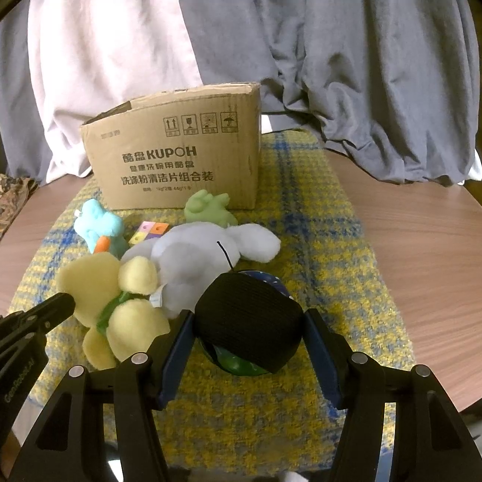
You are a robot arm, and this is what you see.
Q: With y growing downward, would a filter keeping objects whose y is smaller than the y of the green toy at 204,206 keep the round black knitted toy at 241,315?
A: no
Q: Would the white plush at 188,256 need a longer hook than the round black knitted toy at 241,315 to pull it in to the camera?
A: yes
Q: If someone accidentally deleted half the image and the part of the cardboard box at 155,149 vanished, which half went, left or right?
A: left
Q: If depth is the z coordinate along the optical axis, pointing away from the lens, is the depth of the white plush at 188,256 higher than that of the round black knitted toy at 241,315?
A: yes
